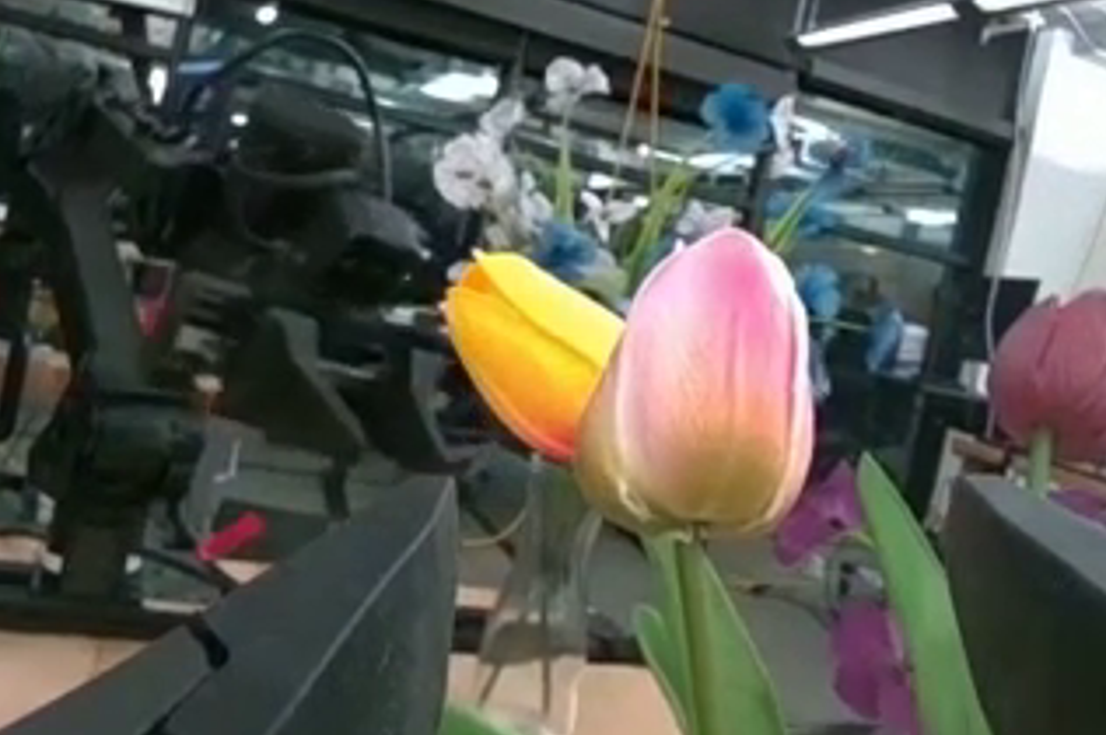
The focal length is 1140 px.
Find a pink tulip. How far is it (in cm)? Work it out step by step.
Position in the image: (694, 439)
Opposite edges: (696, 243), (696, 526)
Span in pixels = 526 - 243 = 283 px
Actual span: about 4.4 cm
Depth = focal length * actual span / span in pixels = 1140 * 4.4 / 283 = 17.7 cm
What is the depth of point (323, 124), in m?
0.601
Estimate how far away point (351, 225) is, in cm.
57.7
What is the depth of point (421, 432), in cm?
56.9
